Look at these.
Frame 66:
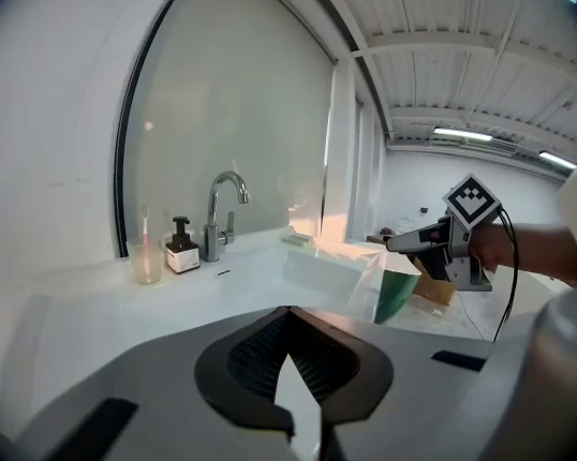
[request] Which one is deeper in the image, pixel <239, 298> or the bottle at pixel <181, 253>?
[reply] pixel <239, 298>
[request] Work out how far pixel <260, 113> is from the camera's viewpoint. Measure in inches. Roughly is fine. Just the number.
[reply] 29
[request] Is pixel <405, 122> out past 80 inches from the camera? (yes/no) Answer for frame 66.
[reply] yes
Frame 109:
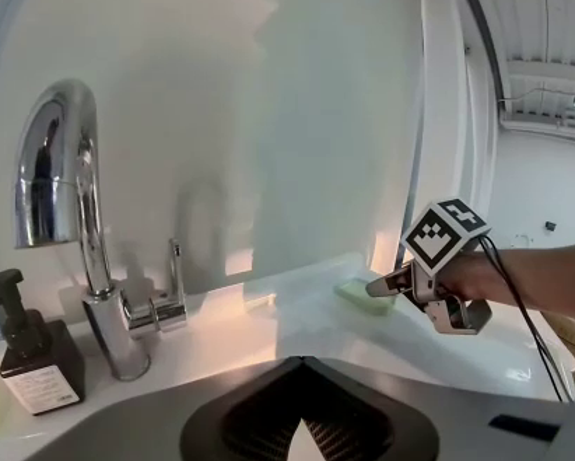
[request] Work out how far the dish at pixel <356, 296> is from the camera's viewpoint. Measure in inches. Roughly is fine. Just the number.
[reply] 15
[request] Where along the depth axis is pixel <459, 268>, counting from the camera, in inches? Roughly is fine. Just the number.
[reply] 8
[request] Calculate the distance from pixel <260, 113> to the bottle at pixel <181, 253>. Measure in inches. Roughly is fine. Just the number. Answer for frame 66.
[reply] 31
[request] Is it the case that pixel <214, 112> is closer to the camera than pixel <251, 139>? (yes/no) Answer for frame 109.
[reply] yes
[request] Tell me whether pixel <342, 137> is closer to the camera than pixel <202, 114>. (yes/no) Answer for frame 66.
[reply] no
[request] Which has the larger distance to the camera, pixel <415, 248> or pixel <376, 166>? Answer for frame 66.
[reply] pixel <376, 166>
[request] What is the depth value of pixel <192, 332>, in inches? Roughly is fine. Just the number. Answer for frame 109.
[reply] 10
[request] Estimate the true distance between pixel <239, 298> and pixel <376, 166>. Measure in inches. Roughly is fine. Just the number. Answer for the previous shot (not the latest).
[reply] 141
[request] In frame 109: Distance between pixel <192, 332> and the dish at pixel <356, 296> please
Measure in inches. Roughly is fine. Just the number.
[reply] 12
